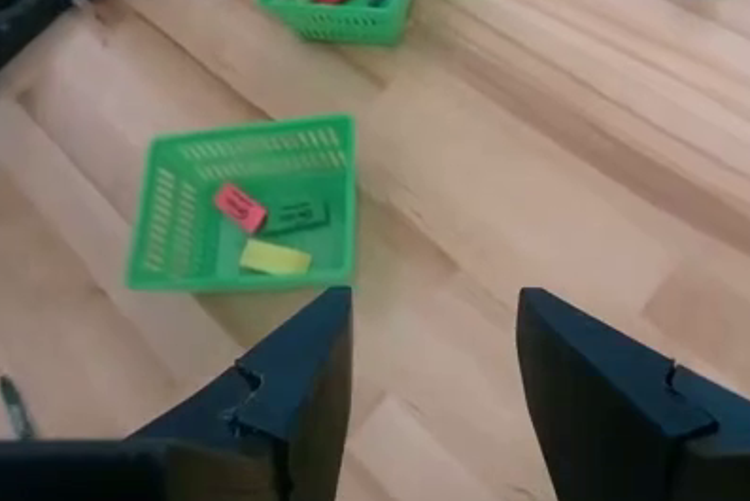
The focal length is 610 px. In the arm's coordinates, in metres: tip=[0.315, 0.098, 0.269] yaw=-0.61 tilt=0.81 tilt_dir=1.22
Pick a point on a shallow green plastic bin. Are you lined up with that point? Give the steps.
Shallow green plastic bin: at (286, 161)
Where the gripper would land if it went straight down: (522, 426)
Error right in the picture ≈ -0.154 m
Error up in the picture ≈ 0.183 m
Picture right, in the arm's axes = (cos(yaw), sin(yaw)) = (cos(-0.61), sin(-0.61)) = (0.820, -0.573)
Picture up, in the arm's axes = (-sin(yaw), cos(yaw)) = (0.573, 0.820)
Move = error right · picture right + error up · picture up = -0.154 · (0.820, -0.573) + 0.183 · (0.573, 0.820) = (-0.021, 0.238) m
Goal = tip + move = (0.315, 0.098) + (-0.021, 0.238) = (0.294, 0.336) m
Distance to move = √((-0.021)² + 0.238²) = 0.239 m
Lined up (within 0.02 m)? 0.239 ≥ 0.02, so no
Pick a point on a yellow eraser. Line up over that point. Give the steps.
Yellow eraser: at (272, 259)
Where the gripper would land if it went straight down: (522, 426)
Error right in the picture ≈ -0.163 m
Error up in the picture ≈ 0.112 m
Picture right, in the arm's axes = (cos(yaw), sin(yaw)) = (cos(-0.61), sin(-0.61)) = (0.820, -0.573)
Picture up, in the arm's axes = (-sin(yaw), cos(yaw)) = (0.573, 0.820)
Move = error right · picture right + error up · picture up = -0.163 · (0.820, -0.573) + 0.112 · (0.573, 0.820) = (-0.069, 0.185) m
Goal = tip + move = (0.315, 0.098) + (-0.069, 0.185) = (0.246, 0.283) m
Distance to move = √((-0.069)² + 0.185²) = 0.197 m
Lined up already (within 0.02 m)? 0.197 ≥ 0.02, so no
